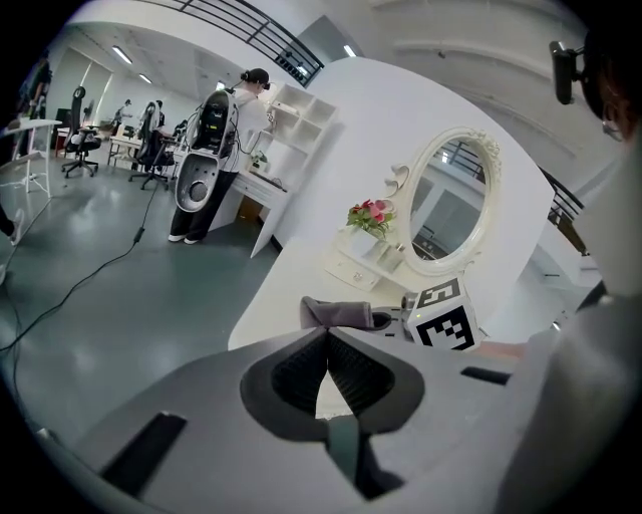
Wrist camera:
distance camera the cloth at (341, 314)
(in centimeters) From the viewpoint of this photo, the cloth at (341, 314) is 21.8 cm away.
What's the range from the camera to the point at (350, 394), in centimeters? In this image, the depth of the point at (350, 394) is roughly 7.7 cm.
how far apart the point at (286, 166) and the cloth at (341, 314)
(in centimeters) The point at (286, 166) and the cloth at (341, 314) are 246.6 cm apart.
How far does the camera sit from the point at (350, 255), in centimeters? The z-distance from the camera to the point at (350, 255) is 41.3 cm.
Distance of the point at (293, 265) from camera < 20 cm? no
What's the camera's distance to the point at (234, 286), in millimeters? The point at (234, 286) is at a depth of 1220 mm.
